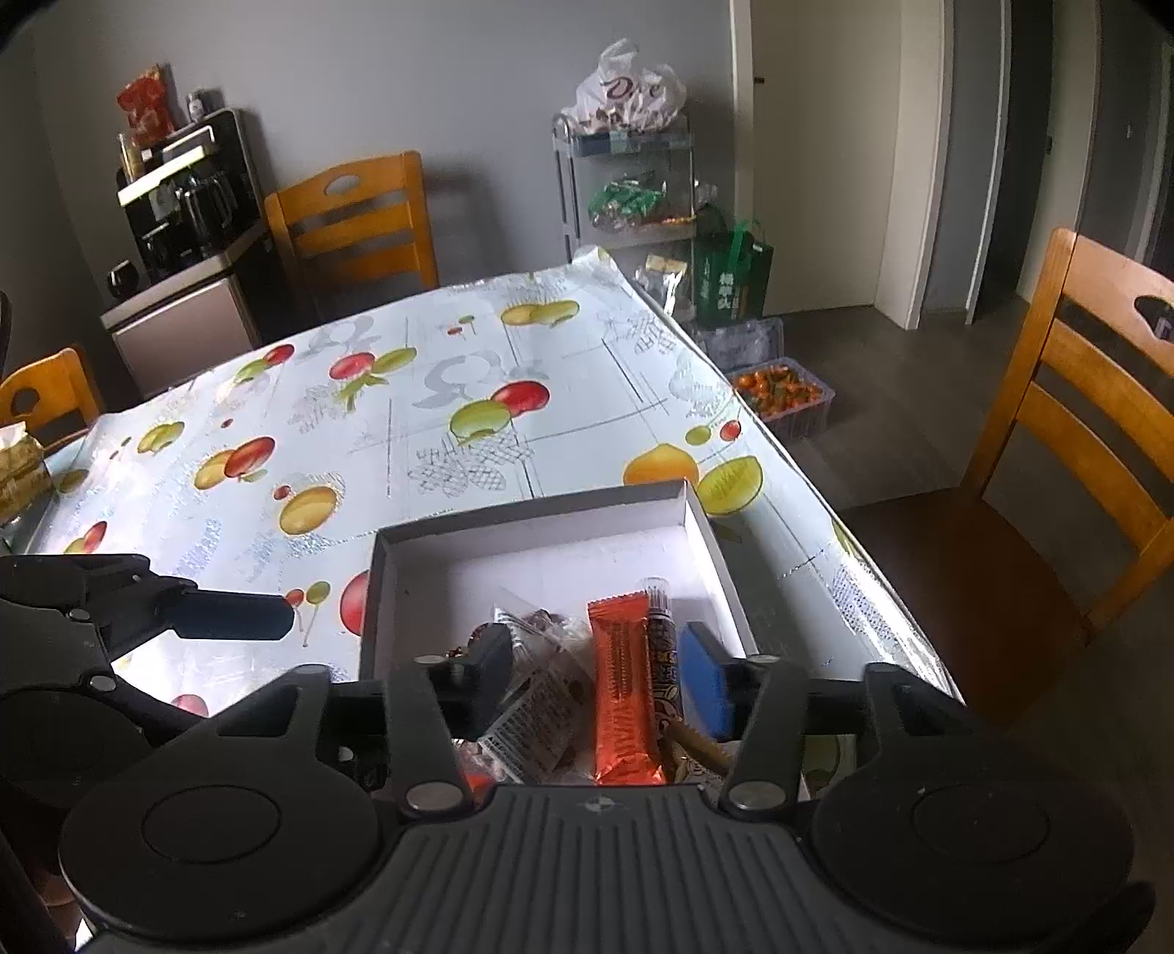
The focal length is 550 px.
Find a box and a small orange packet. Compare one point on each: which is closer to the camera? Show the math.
Box: at (569, 551), depth ≈ 33.6 cm
Small orange packet: at (625, 730), depth ≈ 21.9 cm
Compare the depths: 21.9 < 33.6
Answer: small orange packet
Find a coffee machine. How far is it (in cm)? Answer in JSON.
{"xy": [213, 299], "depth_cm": 94.5}
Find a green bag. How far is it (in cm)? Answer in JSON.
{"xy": [731, 260], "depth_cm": 140.5}
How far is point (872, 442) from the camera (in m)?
1.499
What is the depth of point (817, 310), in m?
2.072
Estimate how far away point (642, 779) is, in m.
0.201
